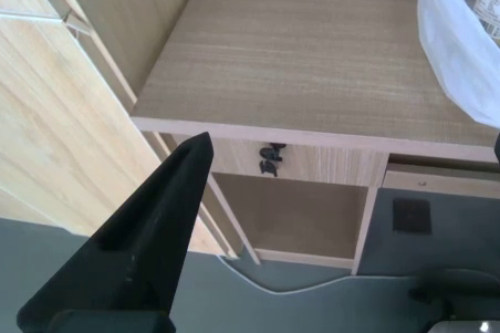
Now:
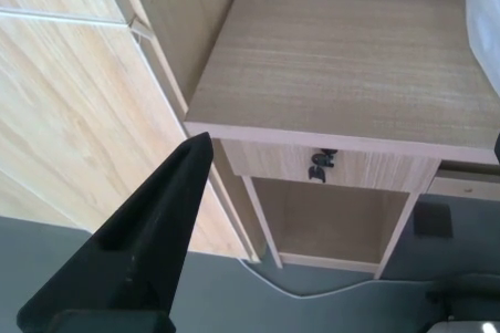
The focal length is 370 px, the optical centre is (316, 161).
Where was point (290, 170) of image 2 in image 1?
[244, 165]
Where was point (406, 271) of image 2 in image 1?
[383, 266]
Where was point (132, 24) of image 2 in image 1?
[67, 19]
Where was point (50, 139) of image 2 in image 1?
[10, 136]
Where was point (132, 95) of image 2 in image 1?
[80, 91]
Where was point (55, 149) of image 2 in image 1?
[17, 146]
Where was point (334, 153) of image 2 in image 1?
[282, 147]
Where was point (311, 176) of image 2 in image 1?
[263, 170]
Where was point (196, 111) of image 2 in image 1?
[142, 106]
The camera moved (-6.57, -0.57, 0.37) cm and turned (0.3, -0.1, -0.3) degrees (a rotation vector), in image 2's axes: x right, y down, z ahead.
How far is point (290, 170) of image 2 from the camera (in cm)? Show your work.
Match in image 1: (244, 165)
Lens distortion: small
Corrected for the turn = (244, 165) rotated by (-0.3, 0.1, 0.3) degrees = (245, 167)
Shift in x = 245 - 290 = -45 px
Pixels from centre = 245 - 316 = -71 px
Depth = (focal length * move right - pixels from centre * move ahead) / shift = (370 * (-6.57) - (-71) * 0.37) / (-45) = (-2430.9 - (-26.27)) / (-45) = -2404.63 / (-45) = 53.4 cm
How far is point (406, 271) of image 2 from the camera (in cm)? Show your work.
Match in image 1: (383, 266)
Lens distortion: small
Corrected for the turn = (383, 266) rotated by (-0.3, 0.1, 0.3) degrees = (383, 268)
Shift in x = 383 - 406 = -23 px
Pixels from centre = 383 - 316 = 67 px
Depth = (focal length * move right - pixels from centre * move ahead) / shift = (370 * (-6.57) - 67 * 0.37) / (-23) = (-2430.9 - 24.79) / (-23) = -2455.69 / (-23) = 106.8 cm
